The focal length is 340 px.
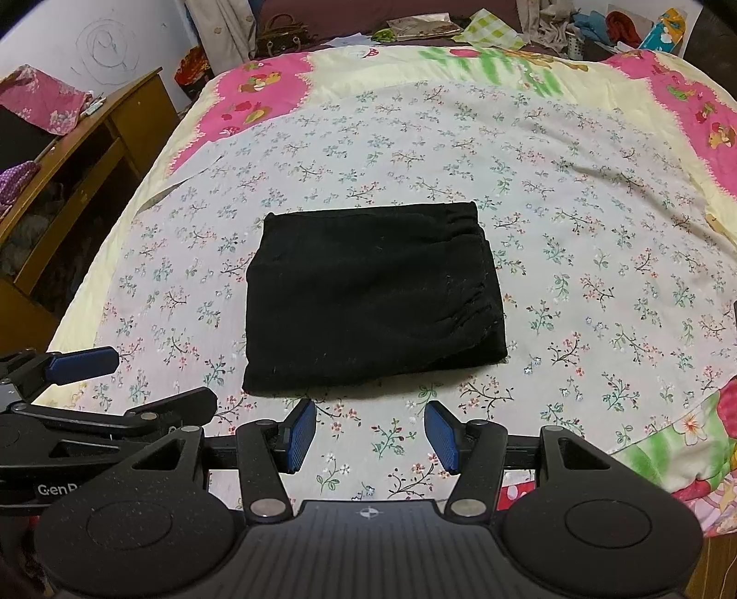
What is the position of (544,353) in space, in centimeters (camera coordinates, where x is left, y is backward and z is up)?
(-16.9, -29.6, -3.0)

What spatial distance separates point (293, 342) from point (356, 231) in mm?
132

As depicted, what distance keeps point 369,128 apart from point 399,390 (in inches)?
18.37

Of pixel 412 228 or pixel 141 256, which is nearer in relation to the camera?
pixel 412 228

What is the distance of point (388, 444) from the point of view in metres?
0.277

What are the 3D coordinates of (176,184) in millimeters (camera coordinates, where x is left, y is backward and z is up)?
(383, -558, 273)

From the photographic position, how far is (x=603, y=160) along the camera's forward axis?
1.387 feet

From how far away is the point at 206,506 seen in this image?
0.171 ft

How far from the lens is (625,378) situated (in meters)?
0.267

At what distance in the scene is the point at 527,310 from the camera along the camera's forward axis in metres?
0.321

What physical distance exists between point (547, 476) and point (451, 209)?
31.1 cm

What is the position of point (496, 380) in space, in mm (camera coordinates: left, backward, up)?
(-116, -290, -54)

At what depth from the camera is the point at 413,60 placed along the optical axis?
643 millimetres

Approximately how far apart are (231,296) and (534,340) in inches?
13.57

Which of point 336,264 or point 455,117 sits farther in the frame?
point 455,117

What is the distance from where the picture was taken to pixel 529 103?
19.59 inches

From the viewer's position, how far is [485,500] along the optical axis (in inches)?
2.25

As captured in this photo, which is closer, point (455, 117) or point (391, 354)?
point (391, 354)

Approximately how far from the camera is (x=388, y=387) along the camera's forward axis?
0.303 meters

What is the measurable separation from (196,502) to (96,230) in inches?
55.20

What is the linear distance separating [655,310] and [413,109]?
526 millimetres
